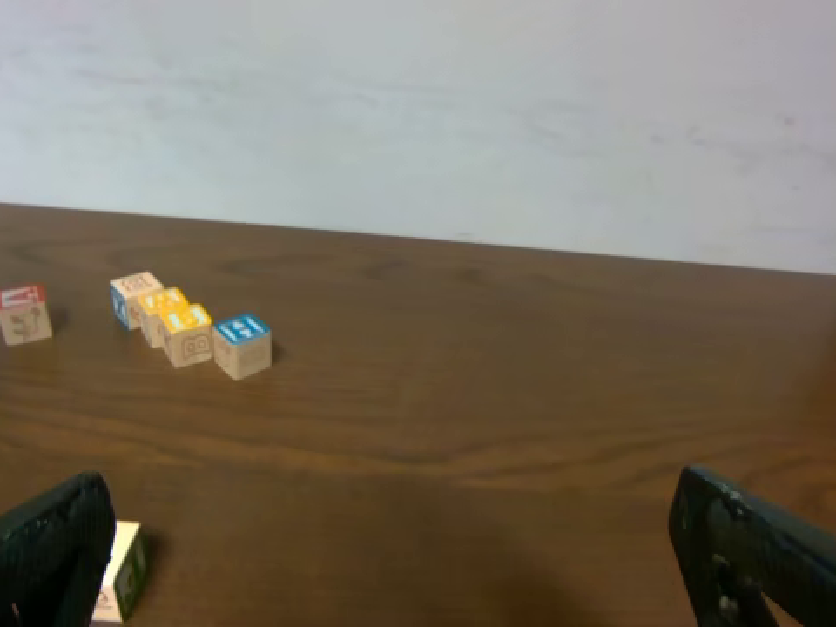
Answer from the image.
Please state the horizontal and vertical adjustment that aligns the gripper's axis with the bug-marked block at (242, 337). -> Aligning the claw with the bug-marked block at (242, 337) in the gripper's frame takes 9.3 cm left and 10.1 cm down.
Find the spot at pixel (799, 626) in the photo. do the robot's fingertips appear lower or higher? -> In the photo, the robot's fingertips appear higher than the spot at pixel (799, 626).
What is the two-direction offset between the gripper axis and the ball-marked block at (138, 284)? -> Move the gripper 18.3 cm left and 8.6 cm down.
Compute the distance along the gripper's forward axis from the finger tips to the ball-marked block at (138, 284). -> About 32.0 cm, forward only.
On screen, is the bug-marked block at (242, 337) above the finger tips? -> Yes.
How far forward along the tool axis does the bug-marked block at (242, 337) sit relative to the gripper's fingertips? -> Roughly 26.4 cm.
